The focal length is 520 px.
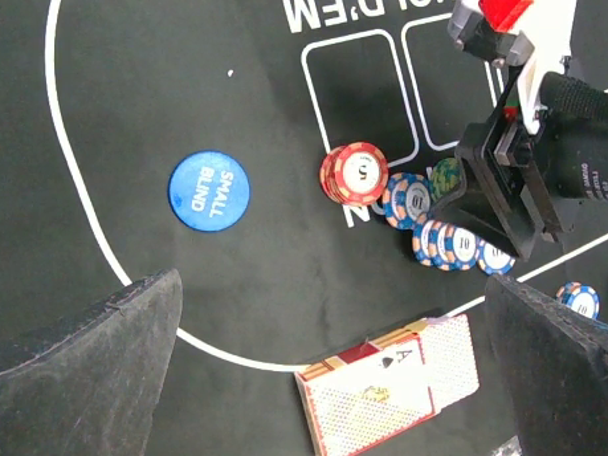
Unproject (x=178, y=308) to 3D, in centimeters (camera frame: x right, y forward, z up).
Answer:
(-3.6, 15.3, -2.3)

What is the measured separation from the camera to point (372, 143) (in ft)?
1.19

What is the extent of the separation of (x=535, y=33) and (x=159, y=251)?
0.772 feet

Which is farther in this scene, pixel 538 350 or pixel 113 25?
pixel 113 25

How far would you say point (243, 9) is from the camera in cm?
32.4

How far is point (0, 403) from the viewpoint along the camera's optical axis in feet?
0.25

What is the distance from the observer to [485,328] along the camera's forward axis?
412 mm

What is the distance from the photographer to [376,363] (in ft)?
1.17

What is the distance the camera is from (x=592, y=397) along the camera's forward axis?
8.5 centimetres

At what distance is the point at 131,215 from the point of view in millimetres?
312

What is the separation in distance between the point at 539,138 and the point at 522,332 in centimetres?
16.4

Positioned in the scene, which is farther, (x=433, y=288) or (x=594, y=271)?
(x=594, y=271)

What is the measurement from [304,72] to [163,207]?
12.5 centimetres

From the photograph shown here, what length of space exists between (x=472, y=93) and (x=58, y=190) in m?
0.29

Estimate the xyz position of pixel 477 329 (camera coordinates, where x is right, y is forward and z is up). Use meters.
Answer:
(0.140, 0.409, -0.081)

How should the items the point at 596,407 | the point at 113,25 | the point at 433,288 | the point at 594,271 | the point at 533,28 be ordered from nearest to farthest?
1. the point at 596,407
2. the point at 533,28
3. the point at 113,25
4. the point at 433,288
5. the point at 594,271

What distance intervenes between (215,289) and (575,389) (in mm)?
264

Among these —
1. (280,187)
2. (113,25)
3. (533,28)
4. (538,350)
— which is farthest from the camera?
(280,187)

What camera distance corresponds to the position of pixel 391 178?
0.36 m

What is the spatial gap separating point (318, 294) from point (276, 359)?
5.2 cm

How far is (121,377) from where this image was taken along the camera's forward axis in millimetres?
114

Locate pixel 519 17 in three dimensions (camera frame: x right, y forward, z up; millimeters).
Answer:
(92, 214, 90)

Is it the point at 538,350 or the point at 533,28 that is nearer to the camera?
the point at 538,350
